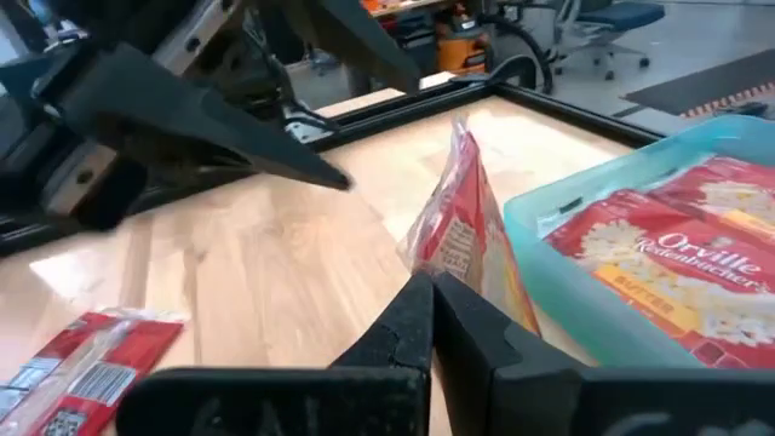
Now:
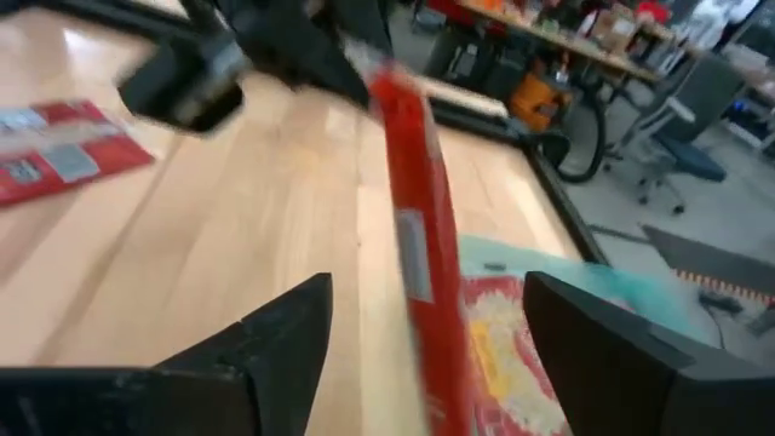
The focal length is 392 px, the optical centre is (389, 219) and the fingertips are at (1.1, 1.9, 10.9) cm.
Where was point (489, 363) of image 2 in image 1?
[653, 299]
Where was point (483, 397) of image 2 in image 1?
[679, 338]
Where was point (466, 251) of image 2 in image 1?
[532, 210]
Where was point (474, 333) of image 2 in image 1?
[610, 280]
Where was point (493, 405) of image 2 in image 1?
[697, 339]
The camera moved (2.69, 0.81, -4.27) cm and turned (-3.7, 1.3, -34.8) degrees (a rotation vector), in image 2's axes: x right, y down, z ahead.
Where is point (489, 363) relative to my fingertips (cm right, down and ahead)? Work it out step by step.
Same point in image 1: (653, 299)
Lens distortion: small
Corrected for the turn = (653, 299) rotated by (3.7, -1.3, 34.8) degrees = (553, 402)
Shift in x = 553 - 489 = 64 px
Pixels from centre = 553 - 389 = 164 px
Depth = (focal length · move right - pixels from centre · move ahead) / shift = (392 · 2.69 - 164 · (-4.27)) / 64 = (1054.48 - (-700.28)) / 64 = 1754.76 / 64 = 27.4 cm
Right of the camera = (x - centre x) · depth / focal length = (489 - 389) · 27.4 / 392 = 7.0 cm
Down from the camera = (y - centre y) · depth / focal length = (363 - 219) · 27.4 / 392 = 10.1 cm
From the fingertips = (right, down, depth) - fingertips = (7.0, 10.1, 27.4) - (1.1, 1.9, 10.9) = (5.9, 8.2, 16.5) cm
If I closed now, would that point be between the fingertips? no
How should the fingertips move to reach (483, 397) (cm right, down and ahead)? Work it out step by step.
Same point in image 1: (679, 338)
Lens distortion: small
Corrected for the turn = (679, 338) rotated by (3.7, -1.3, 34.8) degrees = (551, 445)
Shift in x = 551 - 483 = 68 px
Pixels from centre = 551 - 389 = 162 px
Depth = (focal length · move right - pixels from centre · move ahead) / shift = (392 · 2.69 - 162 · (-4.27)) / 68 = (1054.48 - (-691.74)) / 68 = 1746.22 / 68 = 25.7 cm
Right of the camera = (x - centre x) · depth / focal length = (483 - 389) · 25.7 / 392 = 6.2 cm
Down from the camera = (y - centre y) · depth / focal length = (397 - 219) · 25.7 / 392 = 11.7 cm
From the fingertips = (right, down, depth) - fingertips = (6.2, 11.7, 25.7) - (1.1, 1.9, 10.9) = (5.1, 9.8, 14.8) cm
If I closed now, would that point be between the fingertips? no
